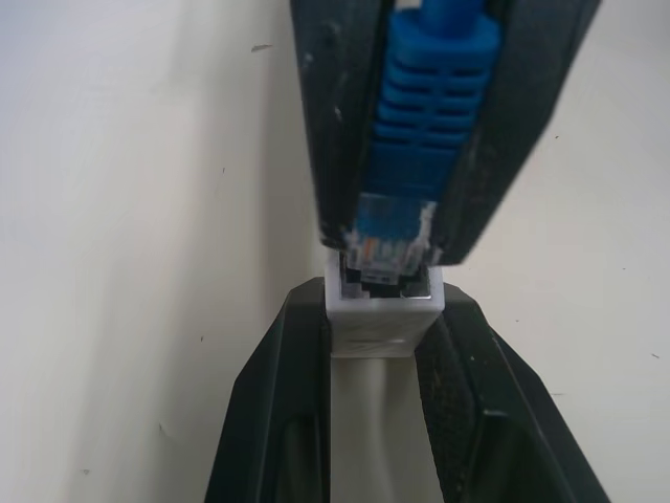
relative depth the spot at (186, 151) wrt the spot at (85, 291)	2.0 centimetres
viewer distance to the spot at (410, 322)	7.7 centimetres
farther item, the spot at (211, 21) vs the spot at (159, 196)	the spot at (211, 21)
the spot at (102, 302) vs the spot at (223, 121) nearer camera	the spot at (102, 302)
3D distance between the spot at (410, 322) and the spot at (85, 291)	8.3 centimetres
